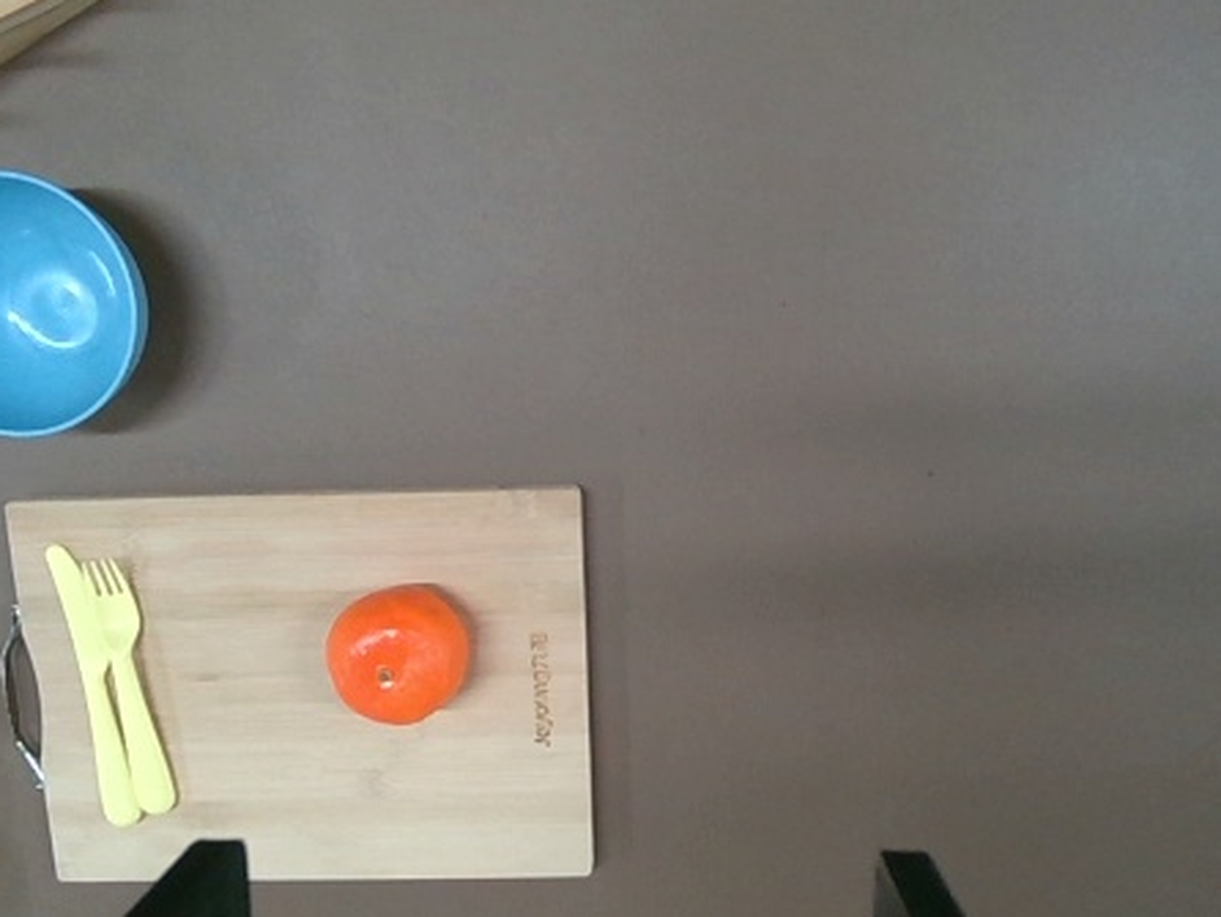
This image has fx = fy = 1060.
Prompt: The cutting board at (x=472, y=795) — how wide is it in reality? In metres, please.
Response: The breadth of the cutting board at (x=472, y=795) is about 0.326 meters.

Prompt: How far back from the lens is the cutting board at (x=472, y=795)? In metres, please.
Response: In camera coordinates, the cutting board at (x=472, y=795) has a depth of 0.636 meters.

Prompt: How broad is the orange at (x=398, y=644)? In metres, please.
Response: For the orange at (x=398, y=644), the width is 0.077 meters.

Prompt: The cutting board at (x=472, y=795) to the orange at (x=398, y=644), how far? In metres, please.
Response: Between the cutting board at (x=472, y=795) and the orange at (x=398, y=644), the distance is 0.129 meters.

